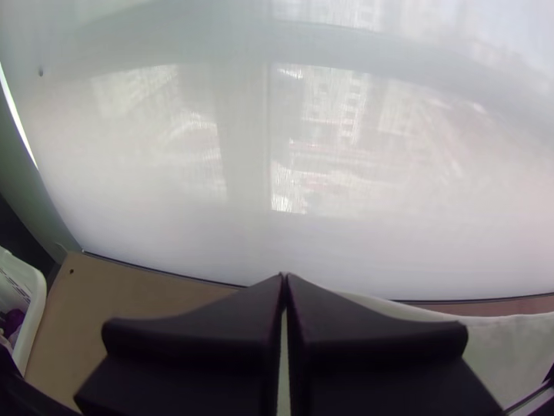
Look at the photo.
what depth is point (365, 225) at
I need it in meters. 0.483m
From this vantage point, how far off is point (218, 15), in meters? 0.274m
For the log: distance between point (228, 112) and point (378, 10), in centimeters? 26.0cm
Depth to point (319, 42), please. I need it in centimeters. 29.1cm
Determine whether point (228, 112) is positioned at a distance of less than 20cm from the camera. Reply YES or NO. NO
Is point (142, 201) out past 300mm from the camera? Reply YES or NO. YES
